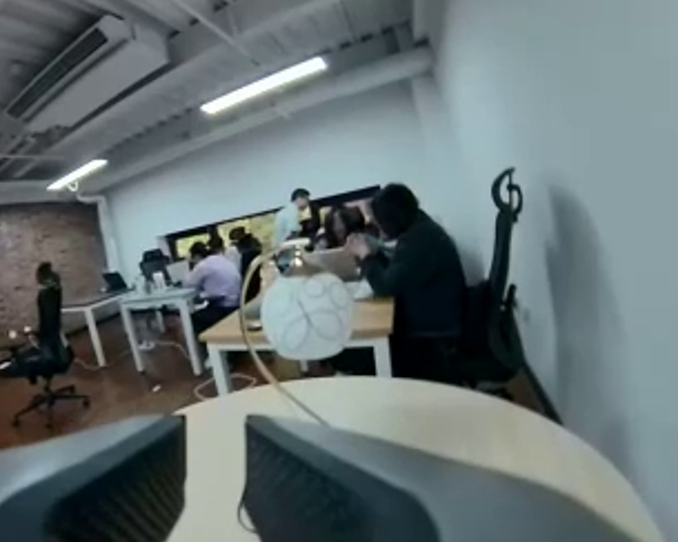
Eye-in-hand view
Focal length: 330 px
The shade located at (x=307, y=314) lies at roughly 1.4 feet from the camera.
The photo places the spot at pixel (x=176, y=141) at a depth of 12.7 feet.
The spot at pixel (x=367, y=141) has a depth from the camera of 12.9 feet.
From the viewpoint of this photo, the spot at pixel (x=134, y=109) is 10.3 feet away.
Between the spot at pixel (x=236, y=27) and the spot at pixel (x=501, y=392), the one closer to the camera is the spot at pixel (x=501, y=392).
Compared with the spot at pixel (x=501, y=447), the spot at pixel (x=101, y=194) is farther from the lens by 13.2 feet.
The actual distance between the shade located at (x=307, y=314) and the spot at pixel (x=134, y=109) is close to 13.2 feet.
The real-world distance between the spot at pixel (x=236, y=27) and the spot at pixel (x=101, y=194) is approximately 13.4 feet.
